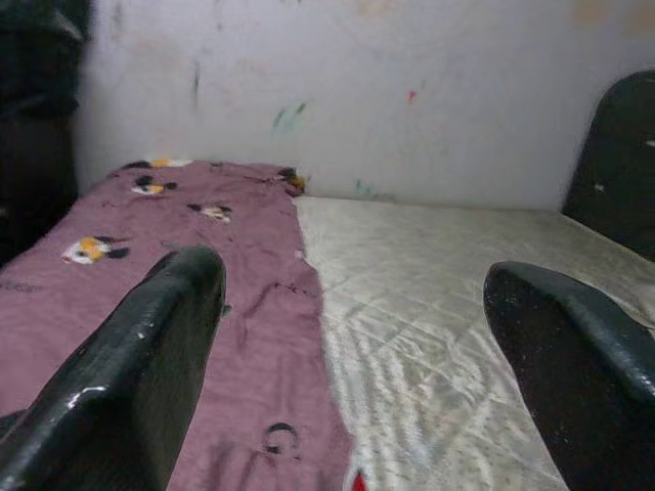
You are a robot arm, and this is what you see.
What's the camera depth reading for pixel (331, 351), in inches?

28.3 inches

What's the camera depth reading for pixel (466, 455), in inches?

21.7 inches

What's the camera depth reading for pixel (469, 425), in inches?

23.6 inches

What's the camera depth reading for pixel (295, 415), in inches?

21.4 inches

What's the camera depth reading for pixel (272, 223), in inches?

45.7 inches

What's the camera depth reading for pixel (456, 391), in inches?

26.1 inches

